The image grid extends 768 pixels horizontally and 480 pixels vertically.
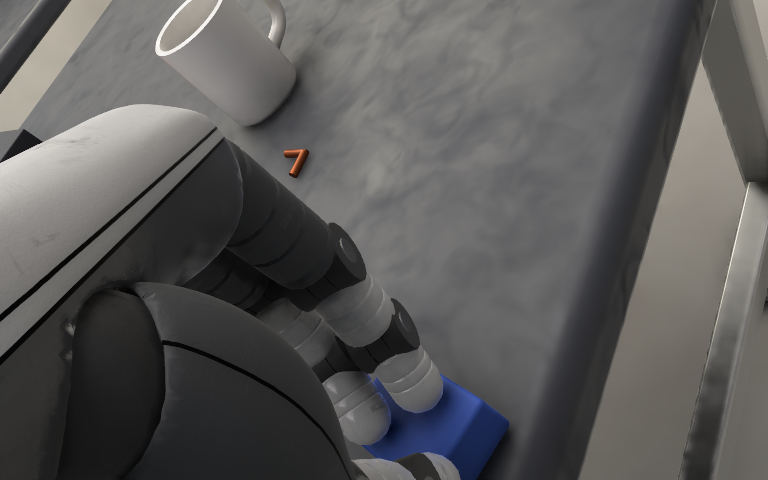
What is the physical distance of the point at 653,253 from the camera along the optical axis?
1.089m

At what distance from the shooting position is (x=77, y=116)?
757mm

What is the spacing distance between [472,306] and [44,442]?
8.87 inches

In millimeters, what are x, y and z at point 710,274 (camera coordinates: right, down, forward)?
(501, 53, 1017)

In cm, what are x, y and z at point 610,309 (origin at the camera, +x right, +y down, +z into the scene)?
(9.4, 2.9, 27.3)

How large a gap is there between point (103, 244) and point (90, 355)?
2.0cm

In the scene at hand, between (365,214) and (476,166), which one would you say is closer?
(476,166)

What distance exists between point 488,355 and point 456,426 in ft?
0.151

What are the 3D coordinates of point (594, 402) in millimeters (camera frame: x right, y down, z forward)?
(85, 66, 267)

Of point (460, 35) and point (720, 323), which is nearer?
point (460, 35)

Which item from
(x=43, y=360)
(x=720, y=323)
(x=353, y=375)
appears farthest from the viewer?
(x=720, y=323)

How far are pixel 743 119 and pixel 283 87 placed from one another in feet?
1.714

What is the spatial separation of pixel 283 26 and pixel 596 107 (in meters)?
0.287

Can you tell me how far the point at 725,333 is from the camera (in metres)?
0.730

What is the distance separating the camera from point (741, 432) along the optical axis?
2.884 ft

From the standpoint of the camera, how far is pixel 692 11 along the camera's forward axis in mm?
328

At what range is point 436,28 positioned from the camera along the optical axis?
16.93 inches

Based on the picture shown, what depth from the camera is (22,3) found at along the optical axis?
135.8 centimetres

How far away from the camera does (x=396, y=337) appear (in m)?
0.226

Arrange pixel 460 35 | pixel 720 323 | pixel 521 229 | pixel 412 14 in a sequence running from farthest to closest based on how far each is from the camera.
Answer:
pixel 720 323 > pixel 412 14 > pixel 460 35 > pixel 521 229

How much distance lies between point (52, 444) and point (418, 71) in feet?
1.184

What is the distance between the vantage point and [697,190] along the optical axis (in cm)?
110.5

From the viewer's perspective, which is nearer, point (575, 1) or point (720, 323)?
point (575, 1)
